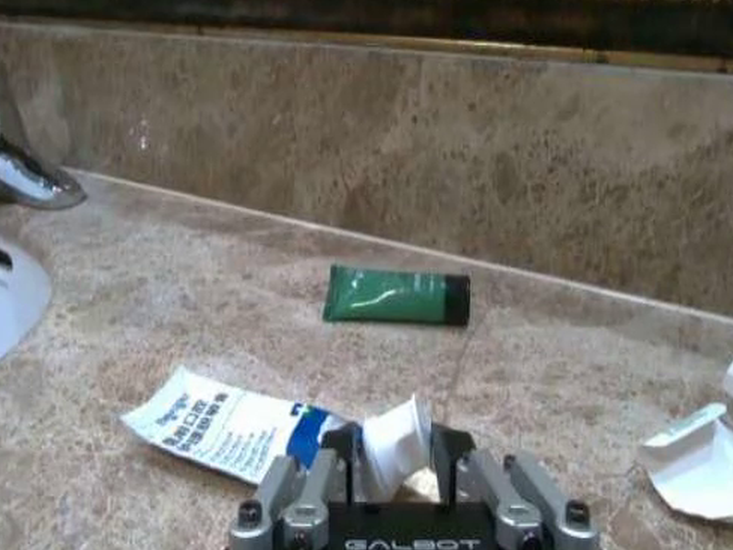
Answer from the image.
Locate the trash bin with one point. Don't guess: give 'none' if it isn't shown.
none

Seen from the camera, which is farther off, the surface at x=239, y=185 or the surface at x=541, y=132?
the surface at x=239, y=185

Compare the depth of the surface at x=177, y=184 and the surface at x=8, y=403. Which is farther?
the surface at x=177, y=184

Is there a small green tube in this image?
yes

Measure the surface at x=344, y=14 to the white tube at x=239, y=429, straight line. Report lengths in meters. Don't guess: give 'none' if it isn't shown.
approximately 0.264 m

